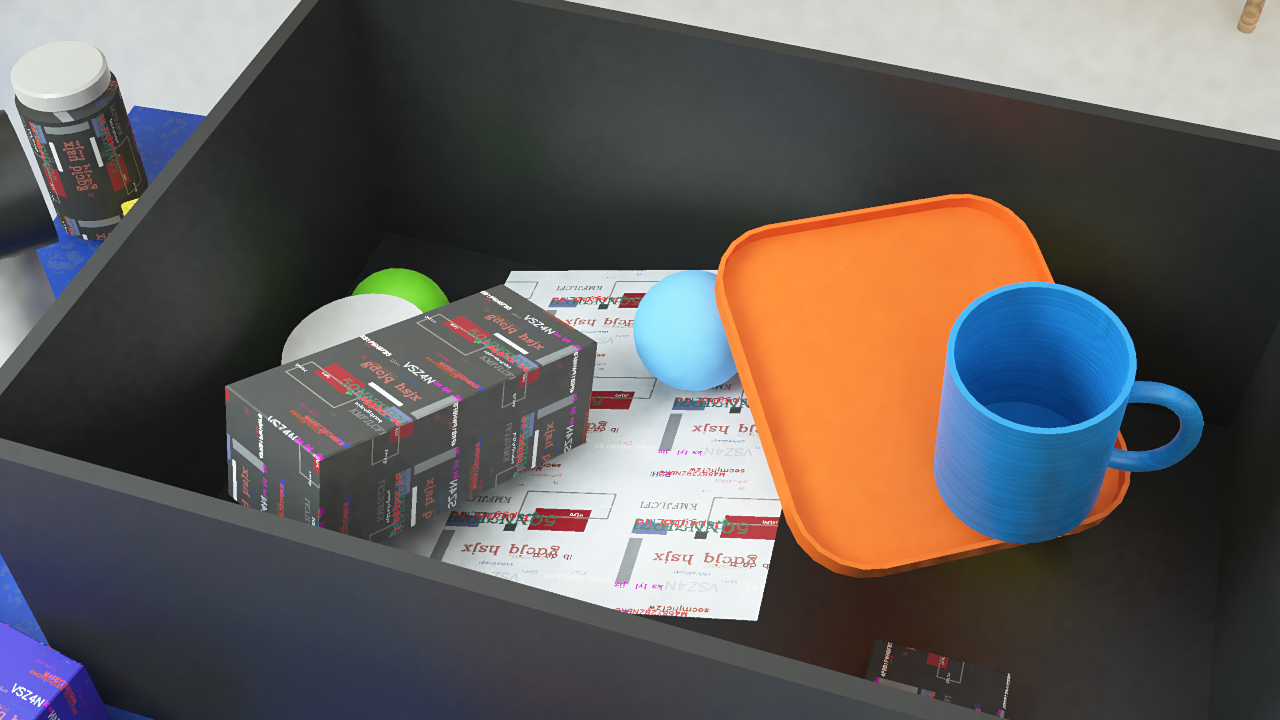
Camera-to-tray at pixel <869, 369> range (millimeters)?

789

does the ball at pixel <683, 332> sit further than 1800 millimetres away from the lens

no

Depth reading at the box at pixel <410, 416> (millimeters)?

704

